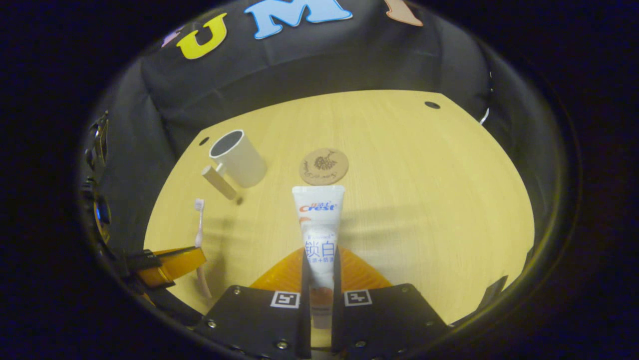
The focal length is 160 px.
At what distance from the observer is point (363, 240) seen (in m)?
0.17

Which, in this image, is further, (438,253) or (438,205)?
(438,205)

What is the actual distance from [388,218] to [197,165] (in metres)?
0.45

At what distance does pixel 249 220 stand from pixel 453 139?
16.17 inches

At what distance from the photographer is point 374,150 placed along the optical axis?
9.67 inches

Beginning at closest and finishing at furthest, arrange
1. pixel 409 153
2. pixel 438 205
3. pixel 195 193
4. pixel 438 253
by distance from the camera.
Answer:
1. pixel 438 253
2. pixel 438 205
3. pixel 409 153
4. pixel 195 193

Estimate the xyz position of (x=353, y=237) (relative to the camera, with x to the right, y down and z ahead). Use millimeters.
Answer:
(38, 69, 171)

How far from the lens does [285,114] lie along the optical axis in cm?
38.1

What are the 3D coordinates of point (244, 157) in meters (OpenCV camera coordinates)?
(-0.108, -0.043, 0.205)

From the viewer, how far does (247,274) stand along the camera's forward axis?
0.16 m

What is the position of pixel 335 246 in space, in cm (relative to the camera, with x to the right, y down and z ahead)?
(1.2, 5.8, 12.1)

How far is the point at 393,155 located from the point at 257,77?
545mm

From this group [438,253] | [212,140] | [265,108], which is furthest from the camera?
[265,108]

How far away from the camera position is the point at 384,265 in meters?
0.14

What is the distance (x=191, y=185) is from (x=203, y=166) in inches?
2.51

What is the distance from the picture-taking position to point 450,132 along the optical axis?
24.5 centimetres

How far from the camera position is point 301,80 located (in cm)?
43.7

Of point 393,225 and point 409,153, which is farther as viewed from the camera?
point 409,153

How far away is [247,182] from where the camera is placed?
235 millimetres

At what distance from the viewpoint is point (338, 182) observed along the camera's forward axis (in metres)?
0.22

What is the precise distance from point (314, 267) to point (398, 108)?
16.00 inches

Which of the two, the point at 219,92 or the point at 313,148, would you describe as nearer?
the point at 313,148

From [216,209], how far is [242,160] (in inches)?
4.51
